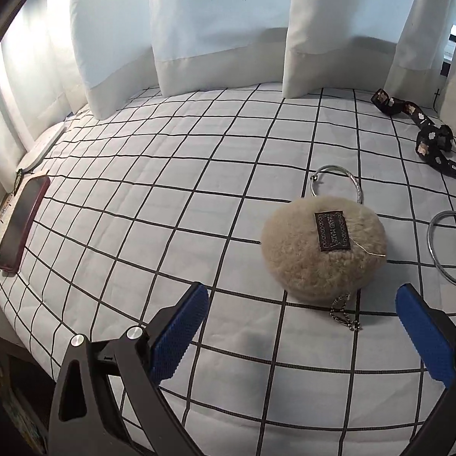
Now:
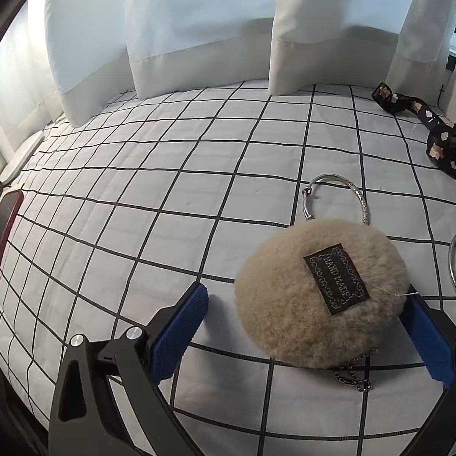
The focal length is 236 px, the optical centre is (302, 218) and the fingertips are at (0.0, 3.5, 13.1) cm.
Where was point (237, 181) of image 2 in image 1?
[258, 169]
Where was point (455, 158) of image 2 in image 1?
[440, 154]
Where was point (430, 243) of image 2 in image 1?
[412, 221]
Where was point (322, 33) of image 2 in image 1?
[329, 44]
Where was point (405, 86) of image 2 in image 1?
[401, 91]
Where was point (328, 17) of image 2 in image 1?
[335, 29]
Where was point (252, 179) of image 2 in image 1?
[269, 167]
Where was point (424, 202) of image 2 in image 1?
[409, 189]
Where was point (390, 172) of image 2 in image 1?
[383, 164]
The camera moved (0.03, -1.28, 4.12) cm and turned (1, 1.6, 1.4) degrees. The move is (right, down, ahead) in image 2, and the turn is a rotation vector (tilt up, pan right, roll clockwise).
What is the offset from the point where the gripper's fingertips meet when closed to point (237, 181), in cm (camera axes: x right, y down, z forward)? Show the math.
Same point in image 1: (258, 169)
Lens distortion: too large to triangulate
Depth by eye ≈ 15.7 cm
Right of the camera ≈ -4.5 cm
Down from the camera ≈ -2.5 cm
From the fingertips = (right, down, depth) − fingertips = (-4.5, -2.5, 15.7) − (0.0, 3.5, 13.1) = (-4.5, -6.0, 2.6) cm
Between the fingers? no
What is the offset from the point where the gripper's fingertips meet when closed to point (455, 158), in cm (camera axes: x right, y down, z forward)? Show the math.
Same point in image 1: (440, 154)
Lens distortion: too large to triangulate
Depth by eye ≈ 17.3 cm
Right of the camera ≈ 13.6 cm
Down from the camera ≈ -5.4 cm
From the fingertips = (right, down, depth) − fingertips = (13.6, -5.4, 17.3) − (0.0, 3.5, 13.1) = (13.6, -8.9, 4.2) cm
Between the fingers? no
